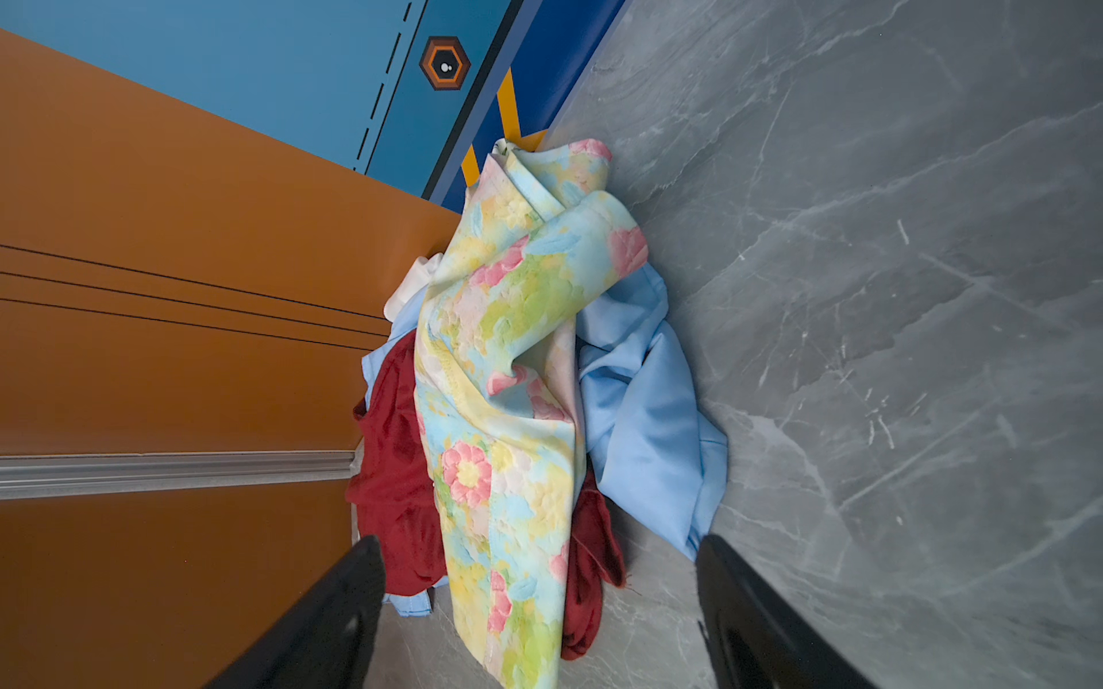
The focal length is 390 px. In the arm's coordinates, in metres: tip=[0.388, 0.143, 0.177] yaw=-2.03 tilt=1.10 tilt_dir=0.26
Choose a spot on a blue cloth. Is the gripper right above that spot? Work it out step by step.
Blue cloth: pixel (656, 448)
Where the gripper would land: (795, 498)
Error right in the image ≈ -0.050 m
Error up in the image ≈ 0.023 m
Image right, in the arm's axes = (cos(yaw), sin(yaw)) = (cos(-2.03), sin(-2.03)) = (-0.443, -0.896)
Image up, in the arm's axes = (-sin(yaw), cos(yaw)) = (0.896, -0.443)
Move = error right × image right + error up × image up = -0.050 × (-0.443, -0.896) + 0.023 × (0.896, -0.443) = (0.043, 0.035) m
Target = tip + move = (0.388, 0.143) + (0.043, 0.035) = (0.431, 0.178) m
Distance to move = √(0.043² + 0.035²) = 0.055 m
Lined up (within 0.02 m)? 0.055 ≥ 0.02, so no
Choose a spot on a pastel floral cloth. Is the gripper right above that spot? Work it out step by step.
Pastel floral cloth: pixel (549, 240)
Where the gripper would land: (795, 498)
Error right in the image ≈ -0.057 m
Error up in the image ≈ 0.121 m
Image right, in the arm's axes = (cos(yaw), sin(yaw)) = (cos(-2.03), sin(-2.03)) = (-0.443, -0.896)
Image up, in the arm's axes = (-sin(yaw), cos(yaw)) = (0.896, -0.443)
Move = error right × image right + error up × image up = -0.057 × (-0.443, -0.896) + 0.121 × (0.896, -0.443) = (0.134, -0.003) m
Target = tip + move = (0.388, 0.143) + (0.134, -0.003) = (0.522, 0.140) m
Distance to move = √(0.134² + (-0.003)²) = 0.134 m
Lined up (within 0.02 m)? 0.134 ≥ 0.02, so no
